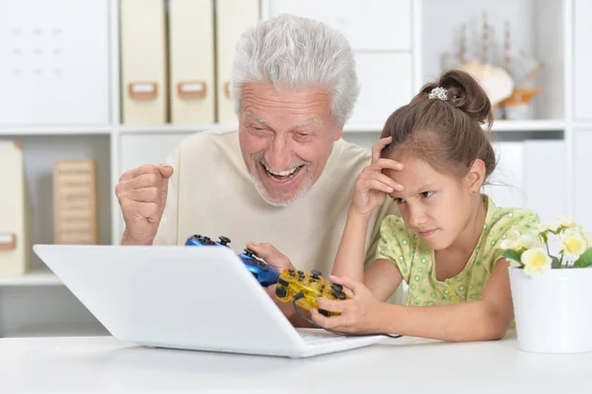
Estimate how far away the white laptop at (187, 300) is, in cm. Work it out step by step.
Edge pixels: (34, 247), (385, 337)
Real size ≈ 37.4 cm
Size in pixels = sqrt((385 - 34)^2 + (337 - 247)^2) = 362 px
Focal length ≈ 800 px
Depth = focal length * real size / size in pixels = 800 * 37.4 / 362 = 82.7 cm
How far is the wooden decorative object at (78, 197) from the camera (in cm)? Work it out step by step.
Edge pixels: (74, 160), (76, 244)
Real size ≈ 24.7 cm
Size in pixels = sqrt((76 - 74)^2 + (244 - 160)^2) = 84 px
Depth = focal length * real size / size in pixels = 800 * 24.7 / 84 = 235.2 cm
